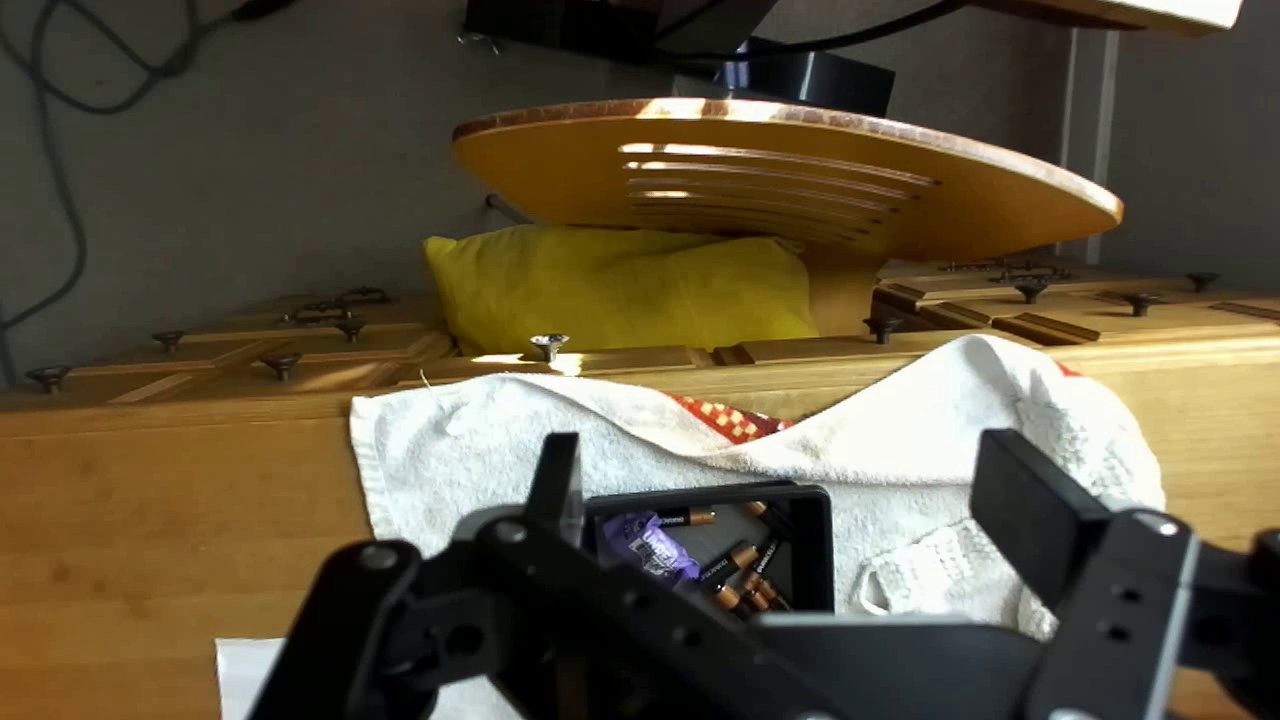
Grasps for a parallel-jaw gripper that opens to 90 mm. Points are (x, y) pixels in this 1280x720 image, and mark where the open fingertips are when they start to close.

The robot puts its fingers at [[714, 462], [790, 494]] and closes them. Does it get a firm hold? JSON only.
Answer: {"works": false, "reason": "slips"}

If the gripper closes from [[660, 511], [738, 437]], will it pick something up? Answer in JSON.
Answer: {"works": false, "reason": "off_balance"}

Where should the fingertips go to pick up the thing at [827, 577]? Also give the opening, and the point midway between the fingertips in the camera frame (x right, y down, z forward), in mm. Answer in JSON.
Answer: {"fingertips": [[746, 547], [781, 446]], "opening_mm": 75, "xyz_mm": [81, 89, 491]}

